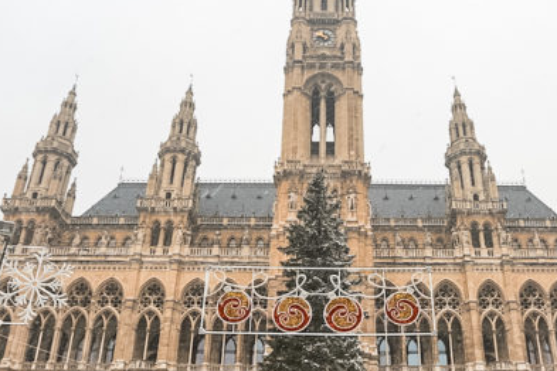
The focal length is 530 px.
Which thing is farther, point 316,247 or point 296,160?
point 296,160

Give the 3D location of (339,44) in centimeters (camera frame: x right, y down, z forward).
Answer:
(543, -1181, 4730)

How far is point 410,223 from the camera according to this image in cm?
4208

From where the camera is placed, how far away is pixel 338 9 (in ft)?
167

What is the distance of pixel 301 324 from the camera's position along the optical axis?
15552 millimetres

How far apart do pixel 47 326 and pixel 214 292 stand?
38.6ft

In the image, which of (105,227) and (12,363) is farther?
(105,227)

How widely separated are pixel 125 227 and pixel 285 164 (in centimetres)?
1382

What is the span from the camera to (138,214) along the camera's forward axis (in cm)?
4523

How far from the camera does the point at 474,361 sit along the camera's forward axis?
33110 millimetres

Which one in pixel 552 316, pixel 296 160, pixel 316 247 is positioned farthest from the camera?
pixel 296 160

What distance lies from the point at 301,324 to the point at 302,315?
33 cm

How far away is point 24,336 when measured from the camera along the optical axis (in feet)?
121

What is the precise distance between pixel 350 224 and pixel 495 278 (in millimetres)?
11089

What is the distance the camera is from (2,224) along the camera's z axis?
26.1 m

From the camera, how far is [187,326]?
37660 millimetres

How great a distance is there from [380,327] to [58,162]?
93.3ft

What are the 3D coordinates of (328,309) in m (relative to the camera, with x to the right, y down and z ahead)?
(1.51, 3.75, 15.69)

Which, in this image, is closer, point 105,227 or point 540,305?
point 540,305

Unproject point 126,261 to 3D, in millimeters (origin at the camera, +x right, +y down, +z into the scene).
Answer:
(-10722, 5616, 39592)

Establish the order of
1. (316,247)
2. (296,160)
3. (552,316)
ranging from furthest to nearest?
(296,160) > (552,316) > (316,247)

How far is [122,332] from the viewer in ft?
120

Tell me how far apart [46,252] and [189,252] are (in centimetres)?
2166
